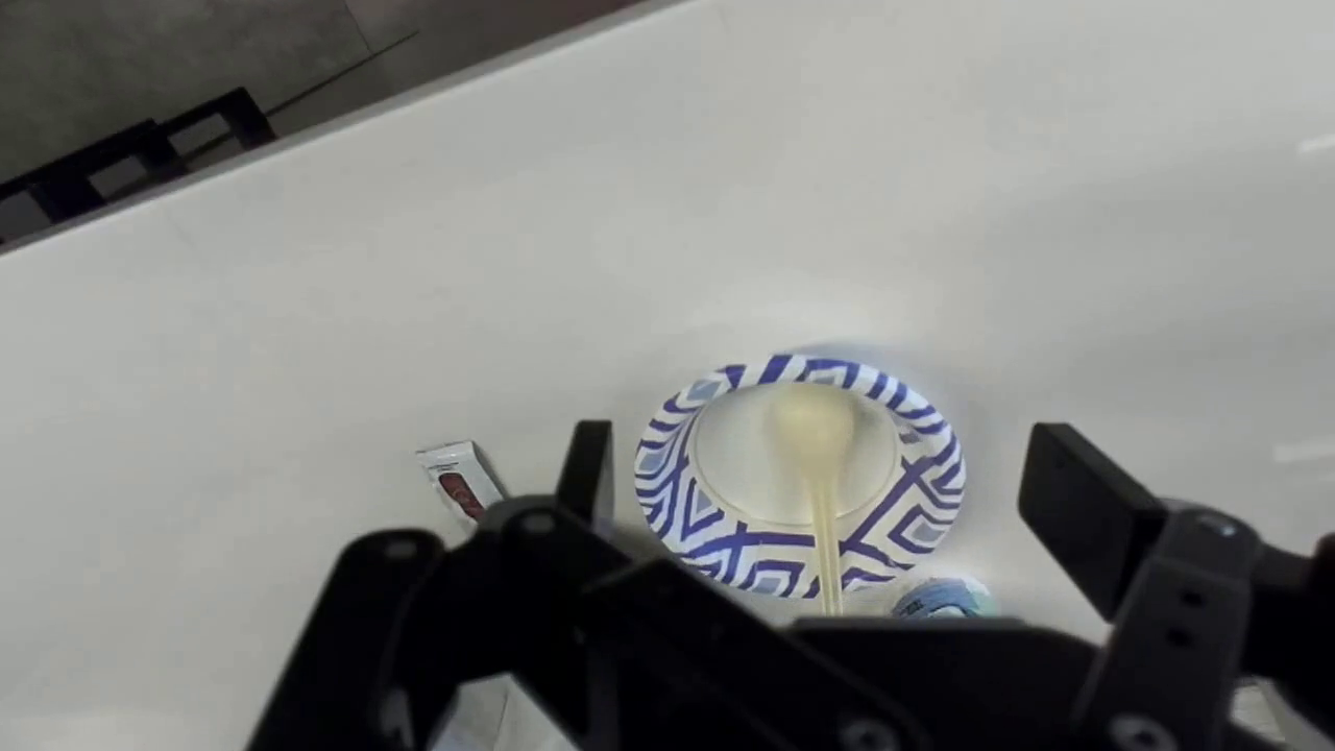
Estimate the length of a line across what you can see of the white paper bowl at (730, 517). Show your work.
Real size ≈ 15.0 cm
Edge pixels: (635, 459), (963, 494)
Size in pixels = √((963 − 635)² + (494 − 459)²) = 330 px
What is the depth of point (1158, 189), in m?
0.28
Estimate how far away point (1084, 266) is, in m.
0.30
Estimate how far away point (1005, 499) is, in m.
0.39
